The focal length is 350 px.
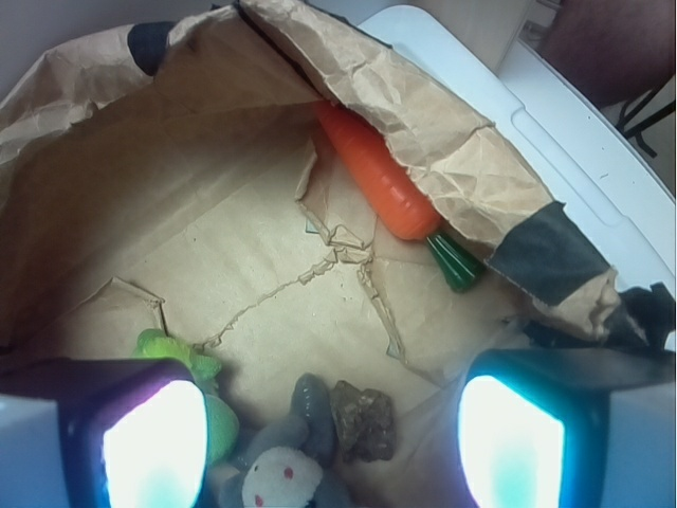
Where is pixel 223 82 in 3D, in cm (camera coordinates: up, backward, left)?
(6.4, -12.5, 3.6)

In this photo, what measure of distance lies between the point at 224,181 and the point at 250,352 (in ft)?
0.327

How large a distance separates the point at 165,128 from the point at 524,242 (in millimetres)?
168

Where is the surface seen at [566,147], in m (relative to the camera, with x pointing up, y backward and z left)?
(0.062, -0.186, -0.137)

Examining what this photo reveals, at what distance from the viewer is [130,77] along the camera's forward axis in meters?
0.113

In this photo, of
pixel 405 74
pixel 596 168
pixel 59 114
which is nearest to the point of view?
pixel 405 74

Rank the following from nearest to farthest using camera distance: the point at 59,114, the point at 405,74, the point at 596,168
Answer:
1. the point at 405,74
2. the point at 59,114
3. the point at 596,168

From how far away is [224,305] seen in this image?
0.637 feet

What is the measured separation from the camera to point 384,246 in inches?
7.44

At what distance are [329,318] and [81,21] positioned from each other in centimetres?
17.1

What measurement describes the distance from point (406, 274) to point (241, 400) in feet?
0.359

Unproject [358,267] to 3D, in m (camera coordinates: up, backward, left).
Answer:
(-0.004, -0.189, -0.019)

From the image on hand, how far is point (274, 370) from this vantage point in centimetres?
18.4

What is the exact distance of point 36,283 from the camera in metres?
0.188

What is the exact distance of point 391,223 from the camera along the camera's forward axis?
0.175 m

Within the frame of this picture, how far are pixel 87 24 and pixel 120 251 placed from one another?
0.394ft

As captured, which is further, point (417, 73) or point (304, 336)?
point (304, 336)

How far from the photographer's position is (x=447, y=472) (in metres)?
0.162

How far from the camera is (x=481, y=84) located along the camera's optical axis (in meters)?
0.196

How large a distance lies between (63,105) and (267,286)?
0.404 ft

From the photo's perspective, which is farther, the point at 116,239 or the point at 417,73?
the point at 116,239

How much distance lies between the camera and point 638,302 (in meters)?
0.066

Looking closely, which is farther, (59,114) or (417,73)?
(59,114)
